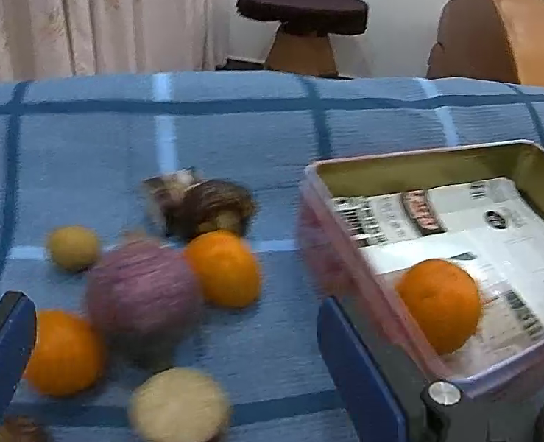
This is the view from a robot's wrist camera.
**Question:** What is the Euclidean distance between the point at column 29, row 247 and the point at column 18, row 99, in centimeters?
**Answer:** 11.0 cm

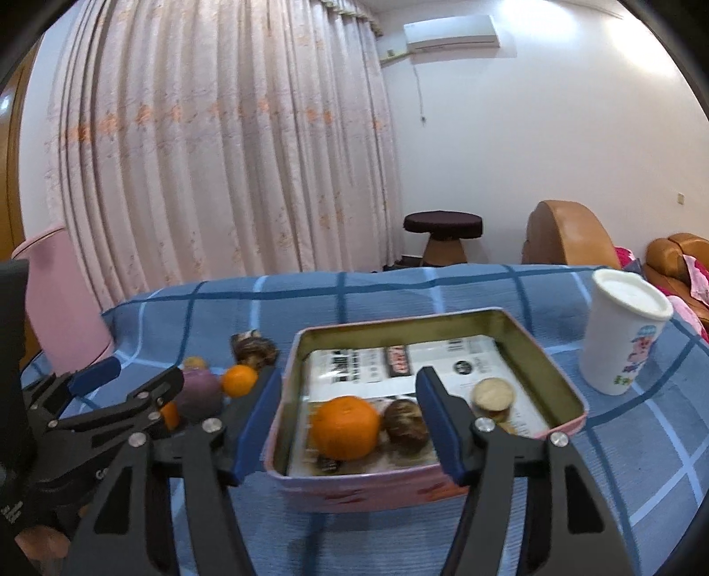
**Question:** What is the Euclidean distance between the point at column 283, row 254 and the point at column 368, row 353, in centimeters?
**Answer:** 120.8 cm

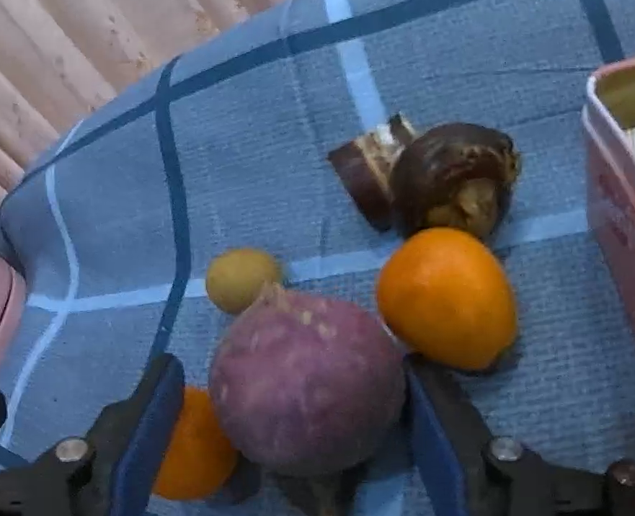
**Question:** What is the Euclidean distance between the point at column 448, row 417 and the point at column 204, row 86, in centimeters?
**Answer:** 18.4 cm

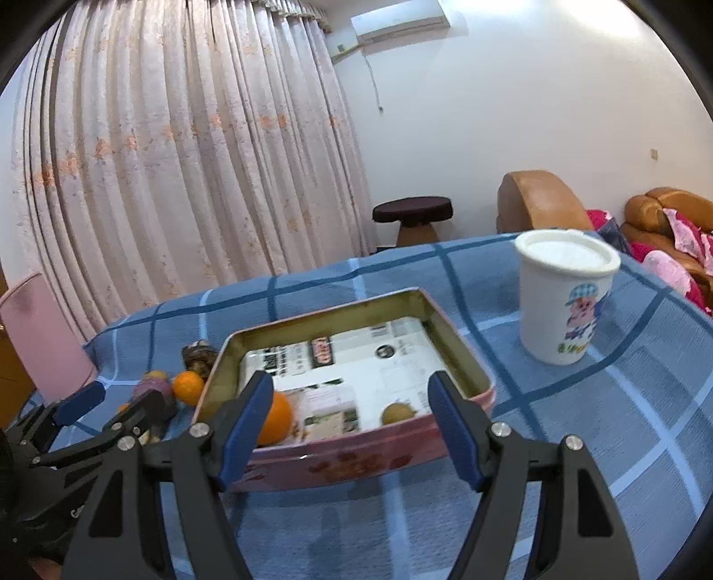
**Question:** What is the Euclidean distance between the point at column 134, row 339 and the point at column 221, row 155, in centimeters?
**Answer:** 113.4 cm

